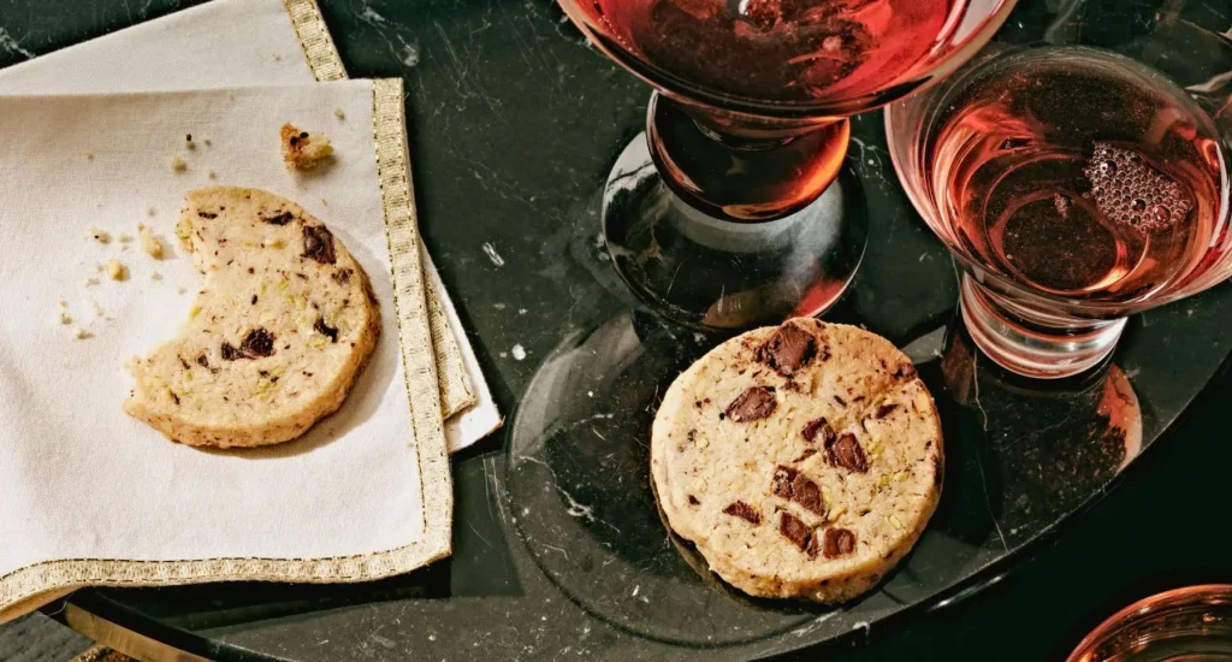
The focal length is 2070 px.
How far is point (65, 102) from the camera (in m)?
0.504
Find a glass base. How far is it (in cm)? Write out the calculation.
Position in the image: (728, 250)
Edge pixels: (605, 234), (857, 267)
Size in pixels = √((857 - 605)² + (267 - 234)²) = 254 px
Physical size ≈ 6.3 cm
Distance from the camera = focal length × physical size / size in pixels = 2070 × 6.3 / 254 = 51.3 cm
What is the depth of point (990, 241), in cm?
48.7
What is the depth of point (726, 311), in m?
0.507
